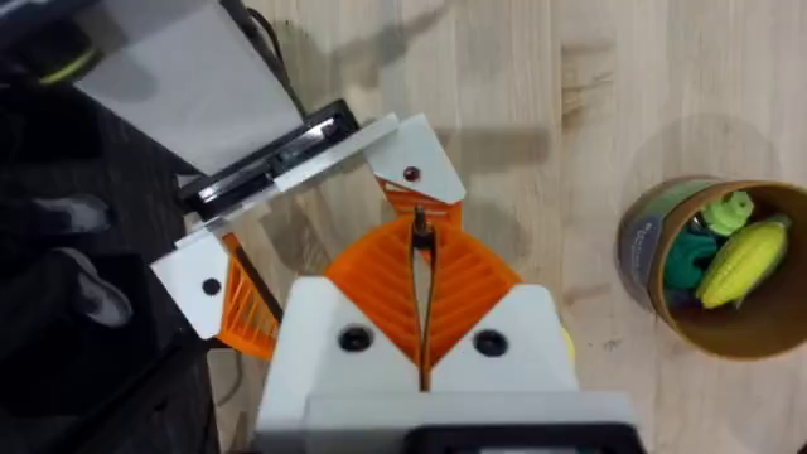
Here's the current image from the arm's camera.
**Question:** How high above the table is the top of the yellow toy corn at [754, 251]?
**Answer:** About 2.9 inches.

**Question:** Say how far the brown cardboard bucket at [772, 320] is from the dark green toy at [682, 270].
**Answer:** About 3.1 inches.

